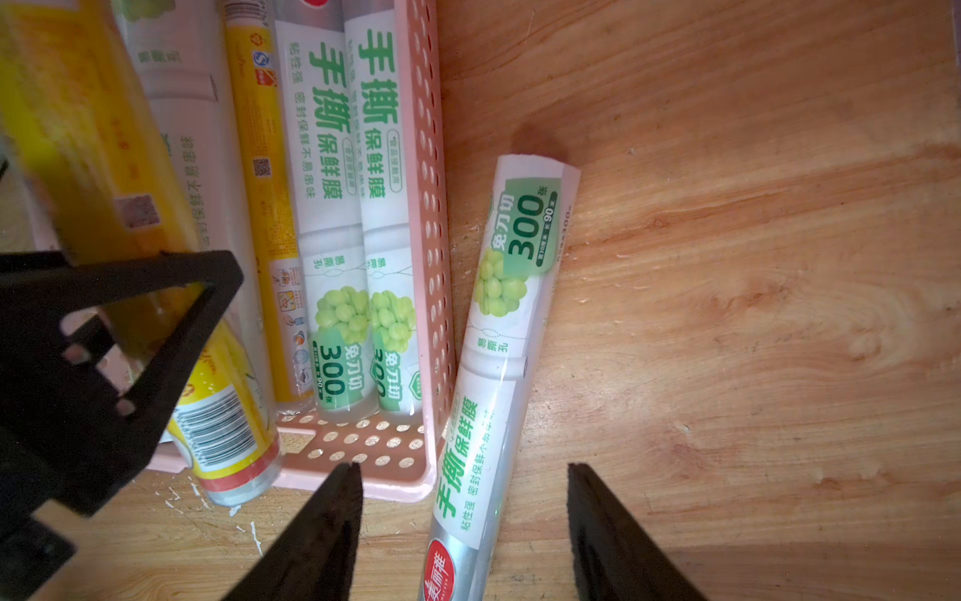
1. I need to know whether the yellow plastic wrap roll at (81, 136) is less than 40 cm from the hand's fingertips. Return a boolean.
True
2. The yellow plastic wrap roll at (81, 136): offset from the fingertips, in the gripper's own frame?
13.6 cm to the left; 8.2 cm up; 6.3 cm forward
